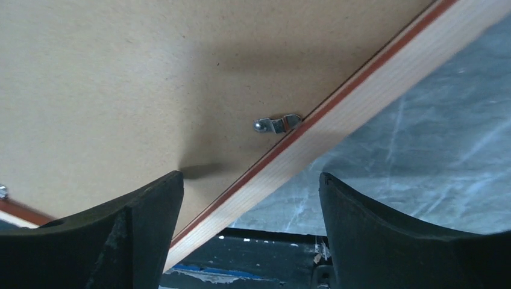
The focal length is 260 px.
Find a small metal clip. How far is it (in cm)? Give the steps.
Position in the image: (279, 126)
Endpoints: (254, 128), (301, 121)
Apparent size = sqrt((301 - 254)^2 + (128 - 121)^2) = 48 px
Real size: about 2.4 cm
Distance = focal length * real size / apparent size = 260 * 2.4 / 48 = 13.0 cm
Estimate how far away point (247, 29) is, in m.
0.105
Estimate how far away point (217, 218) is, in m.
0.162
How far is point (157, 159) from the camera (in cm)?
16.2
